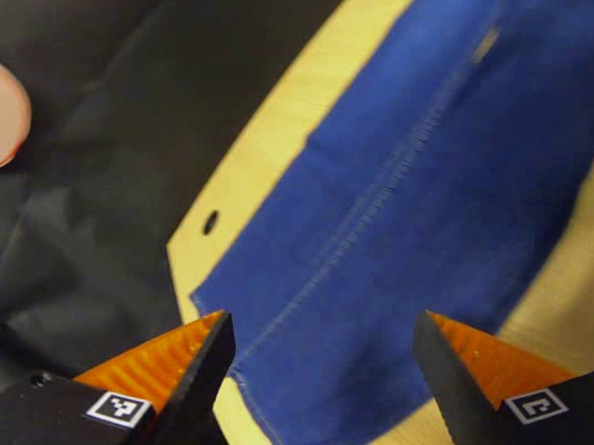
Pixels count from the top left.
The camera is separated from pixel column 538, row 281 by 199 mm.
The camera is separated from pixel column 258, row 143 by 664 mm.
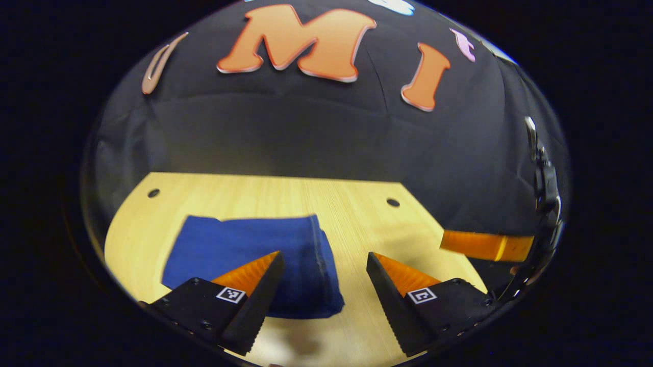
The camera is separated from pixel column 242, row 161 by 459 mm.
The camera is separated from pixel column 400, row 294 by 74 mm.
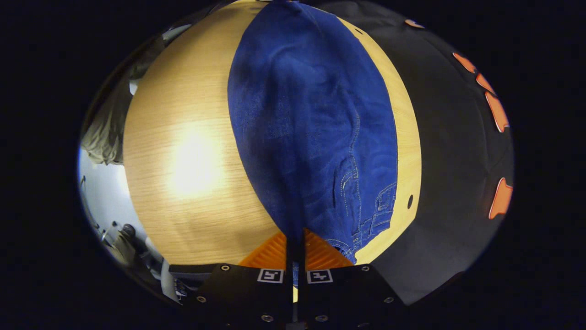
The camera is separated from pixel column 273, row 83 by 122 mm.
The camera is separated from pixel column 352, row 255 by 185 mm.
